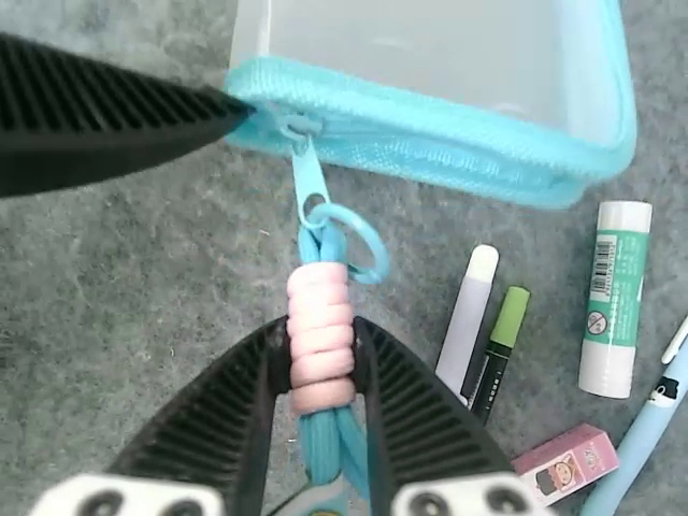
From one end to the other, the glue stick is roughly 8.1 cm.
Going straight from the pink charm at (319, 348) to the glue stick at (615, 296) covers 14.3 cm.
The estimated depth of the pink charm from the camera is 11.8 cm.
